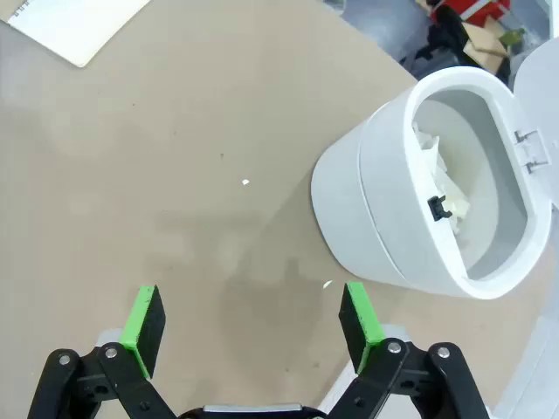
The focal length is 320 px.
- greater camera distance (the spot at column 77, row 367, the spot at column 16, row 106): The spot at column 16, row 106.
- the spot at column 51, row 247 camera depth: 21 cm.
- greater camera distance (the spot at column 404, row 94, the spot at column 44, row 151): The spot at column 44, row 151.
